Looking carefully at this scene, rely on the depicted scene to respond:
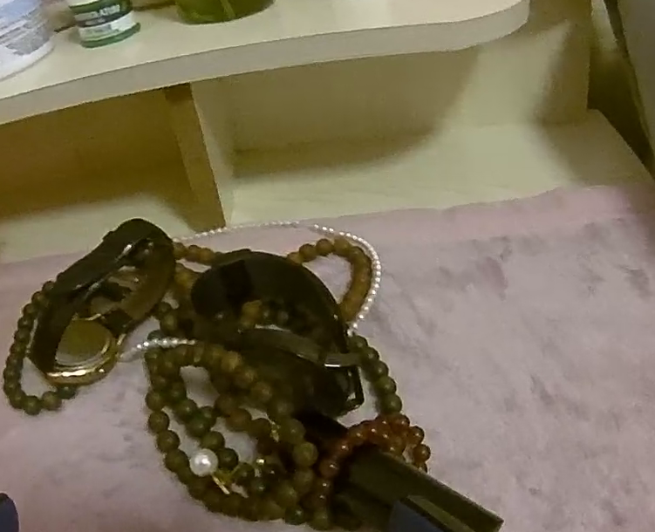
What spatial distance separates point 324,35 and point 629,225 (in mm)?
167

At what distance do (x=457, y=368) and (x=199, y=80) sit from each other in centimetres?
16.6

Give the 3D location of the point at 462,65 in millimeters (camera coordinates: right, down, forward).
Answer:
(81, -117, 362)

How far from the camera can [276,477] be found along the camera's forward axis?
19.8 cm

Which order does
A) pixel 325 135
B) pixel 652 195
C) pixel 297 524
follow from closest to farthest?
1. pixel 297 524
2. pixel 652 195
3. pixel 325 135

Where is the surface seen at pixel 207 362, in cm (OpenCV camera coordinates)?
(-3.9, 3.1, 20.4)

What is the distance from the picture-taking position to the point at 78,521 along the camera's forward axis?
19.6 centimetres

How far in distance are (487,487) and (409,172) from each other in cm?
19.7

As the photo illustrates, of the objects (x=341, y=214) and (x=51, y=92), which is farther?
(x=341, y=214)

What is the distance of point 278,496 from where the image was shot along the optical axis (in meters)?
0.183

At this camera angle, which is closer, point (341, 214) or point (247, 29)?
point (247, 29)

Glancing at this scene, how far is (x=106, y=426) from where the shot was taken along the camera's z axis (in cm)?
22.9

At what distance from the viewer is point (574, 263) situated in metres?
0.274

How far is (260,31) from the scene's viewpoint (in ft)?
0.880

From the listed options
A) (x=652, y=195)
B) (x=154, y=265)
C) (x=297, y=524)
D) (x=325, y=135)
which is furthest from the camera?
(x=325, y=135)

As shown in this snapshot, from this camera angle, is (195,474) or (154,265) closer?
(195,474)

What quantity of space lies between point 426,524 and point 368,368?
124mm

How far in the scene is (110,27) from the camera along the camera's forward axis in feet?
0.922

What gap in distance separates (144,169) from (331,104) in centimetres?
11.9

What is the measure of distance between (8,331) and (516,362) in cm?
22.5

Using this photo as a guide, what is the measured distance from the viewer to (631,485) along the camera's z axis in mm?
191

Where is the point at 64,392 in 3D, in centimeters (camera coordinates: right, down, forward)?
(-10.5, 5.0, 24.2)

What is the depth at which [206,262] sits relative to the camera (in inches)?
11.72
